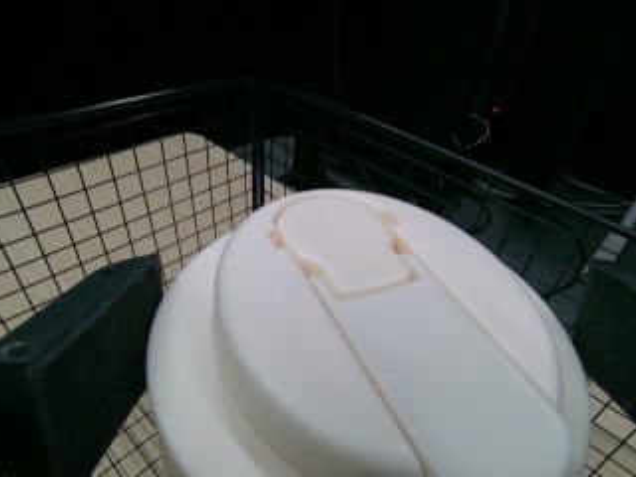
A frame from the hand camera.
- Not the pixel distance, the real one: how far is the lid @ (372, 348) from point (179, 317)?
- 32mm
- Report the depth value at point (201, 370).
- 73mm
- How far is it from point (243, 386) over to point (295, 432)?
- 11mm
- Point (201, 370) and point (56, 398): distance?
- 22mm
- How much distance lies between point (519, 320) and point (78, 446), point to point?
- 75mm
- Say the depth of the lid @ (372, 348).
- 70mm
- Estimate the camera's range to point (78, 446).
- 64mm
